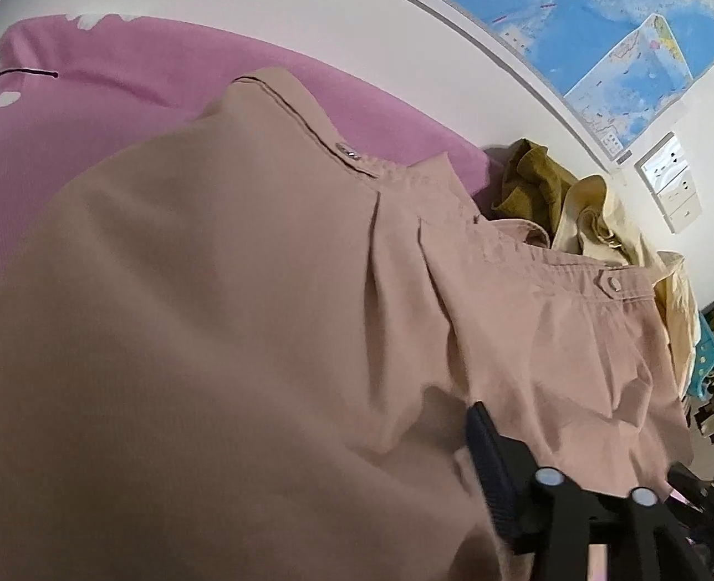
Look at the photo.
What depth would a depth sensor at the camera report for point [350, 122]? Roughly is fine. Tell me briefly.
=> Maybe 25cm.
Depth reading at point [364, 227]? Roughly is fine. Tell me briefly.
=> Its depth is about 15cm.
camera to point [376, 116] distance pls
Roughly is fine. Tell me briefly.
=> I'd estimate 26cm.
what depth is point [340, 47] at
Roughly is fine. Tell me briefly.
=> Somewhere near 22cm.
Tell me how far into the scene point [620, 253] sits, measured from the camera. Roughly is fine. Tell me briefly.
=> I'd say 28cm.
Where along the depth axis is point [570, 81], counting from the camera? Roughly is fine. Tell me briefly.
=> It's roughly 24cm from the lens.
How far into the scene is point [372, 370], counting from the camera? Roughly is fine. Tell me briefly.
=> That's 12cm.
